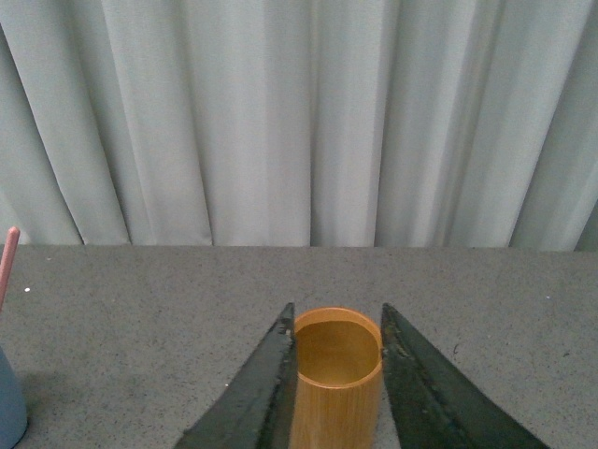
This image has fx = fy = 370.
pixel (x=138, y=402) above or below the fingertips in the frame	below
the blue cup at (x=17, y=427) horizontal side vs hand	left
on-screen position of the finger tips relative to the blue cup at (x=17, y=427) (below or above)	above
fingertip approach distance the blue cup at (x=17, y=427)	127 millimetres
